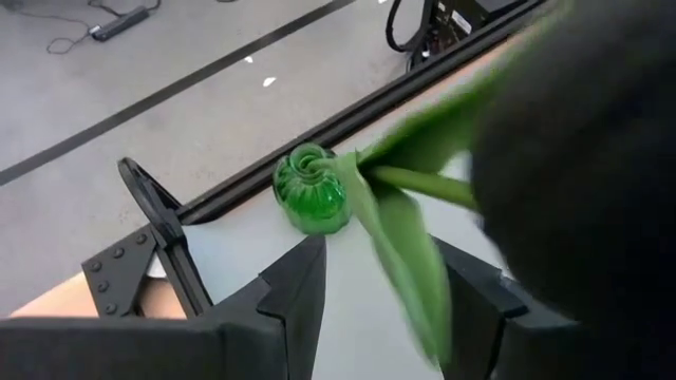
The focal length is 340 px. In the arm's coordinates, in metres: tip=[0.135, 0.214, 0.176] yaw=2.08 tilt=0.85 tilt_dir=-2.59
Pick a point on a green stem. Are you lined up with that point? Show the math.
Green stem: at (407, 182)
Where the gripper would land, going straight down: (372, 253)
Error right in the image ≈ 0.007 m
Error up in the image ≈ 0.003 m
Image right, in the arm's axes = (cos(yaw), sin(yaw)) = (cos(2.08), sin(2.08)) = (-0.487, 0.873)
Image up, in the arm's axes = (-sin(yaw), cos(yaw)) = (-0.873, -0.487)
Move = error right × image right + error up × image up = 0.007 × (-0.487, 0.873) + 0.003 × (-0.873, -0.487) = (-0.006, 0.005) m
Goal = tip + move = (0.135, 0.214) + (-0.006, 0.005) = (0.129, 0.219) m
Distance to move = √((-0.006)² + 0.005²) = 0.008 m
Lined up (within 0.02 m)? 0.008 < 0.02, so yes
